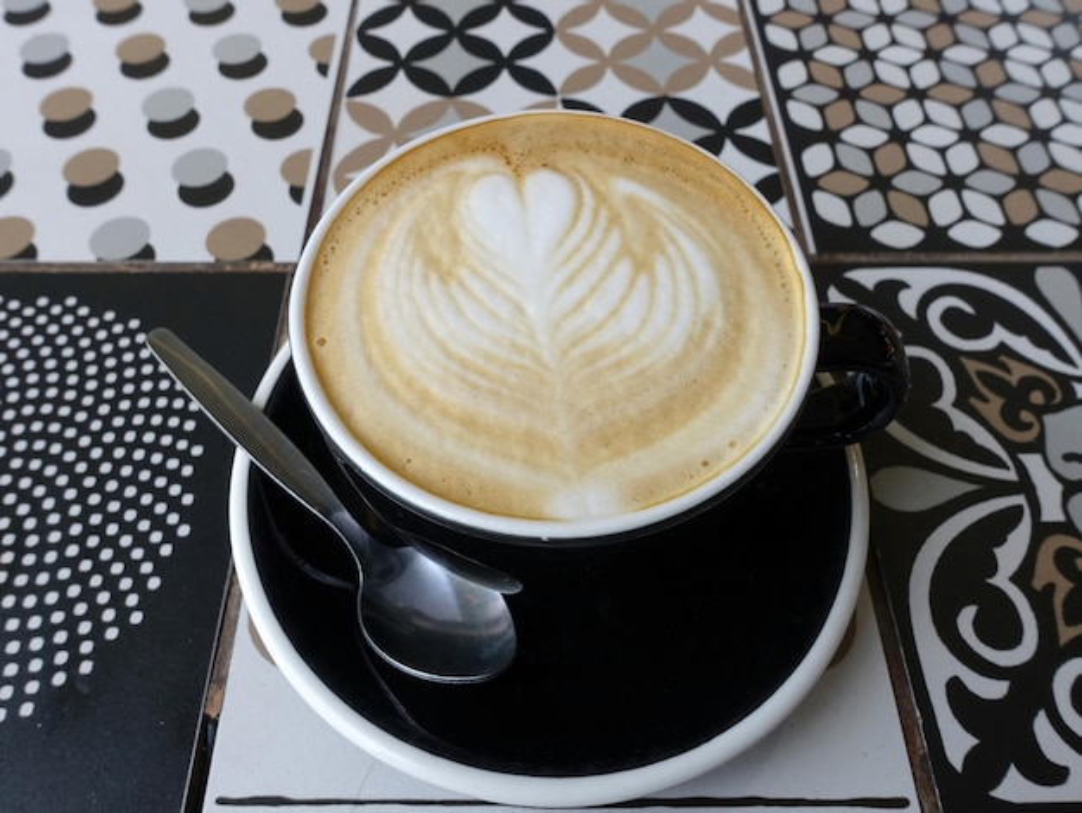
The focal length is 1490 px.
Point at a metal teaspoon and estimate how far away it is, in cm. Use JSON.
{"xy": [386, 575], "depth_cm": 33.6}
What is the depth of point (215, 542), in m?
0.367
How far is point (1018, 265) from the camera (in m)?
0.431
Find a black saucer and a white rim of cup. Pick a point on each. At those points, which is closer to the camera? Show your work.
Black saucer: pixel (585, 627), depth ≈ 33.3 cm
White rim of cup: pixel (538, 524), depth ≈ 29.8 cm
Depths: 29.8 < 33.3
Closer: white rim of cup
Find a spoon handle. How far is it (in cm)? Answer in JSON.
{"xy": [246, 424], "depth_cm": 34.8}
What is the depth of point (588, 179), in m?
0.350
